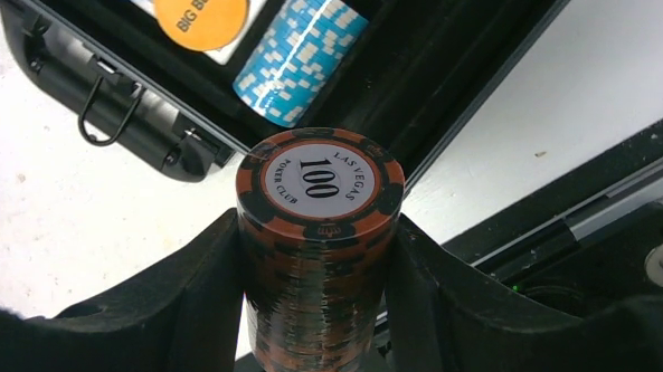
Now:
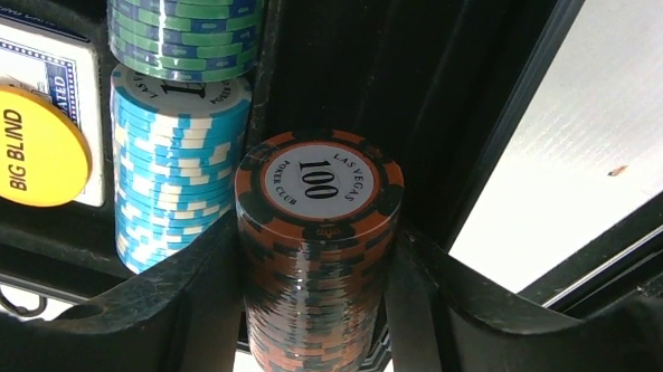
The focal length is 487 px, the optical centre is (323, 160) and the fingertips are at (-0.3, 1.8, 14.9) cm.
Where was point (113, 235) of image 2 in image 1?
[234, 79]
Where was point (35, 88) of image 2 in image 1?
out of view
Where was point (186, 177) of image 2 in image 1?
[324, 43]
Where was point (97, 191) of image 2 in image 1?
[229, 52]
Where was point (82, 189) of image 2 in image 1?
[220, 47]
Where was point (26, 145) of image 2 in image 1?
[209, 0]
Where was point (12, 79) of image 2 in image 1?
out of view
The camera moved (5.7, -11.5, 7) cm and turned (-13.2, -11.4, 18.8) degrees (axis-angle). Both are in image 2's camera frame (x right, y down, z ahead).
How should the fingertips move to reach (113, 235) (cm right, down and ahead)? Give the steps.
Same point in image 1: (234, 79)
Lens distortion: small
Without the rotation = (234, 79) rotated by (13.2, 11.4, -18.8) degrees = (287, -19)
Shift in y = -19 − 235 = -254 px
Pixels from centre = -19 − 160 = -179 px
Depth = (focal length × move down − pixels from centre × move ahead) ÷ shift = (487 × (-11.5) − (-179) × 7) ÷ (-254) = (-5600.5 − (-1253)) ÷ (-254) = -4347.5 ÷ (-254) = 17.1 cm
Right of the camera = (x − centre x) × depth ÷ focal length = (113 − 323) × 17.1 ÷ 487 = -7.4 cm
Down from the camera = (y − centre y) × depth ÷ focal length = (235 − 160) × 17.1 ÷ 487 = 2.6 cm
Offset = (right, down, depth) − fingertips = (-7.4, 2.6, 17.1) − (-0.3, 1.8, 14.9) = (-7.1, 0.8, 2.2) cm
Between the fingers? no
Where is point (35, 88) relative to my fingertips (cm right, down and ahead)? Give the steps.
Same point in image 1: out of view, so can't triangulate
Depth by eye ≈ 15.3 cm
Right of the camera ≈ -9.2 cm
Down from the camera ≈ -2.3 cm
Offset = (right, down, depth) − fingertips = (-9.2, -2.3, 15.3) − (-0.3, 1.8, 14.9) = (-8.9, -4.1, 0.4) cm
Between the fingers? no
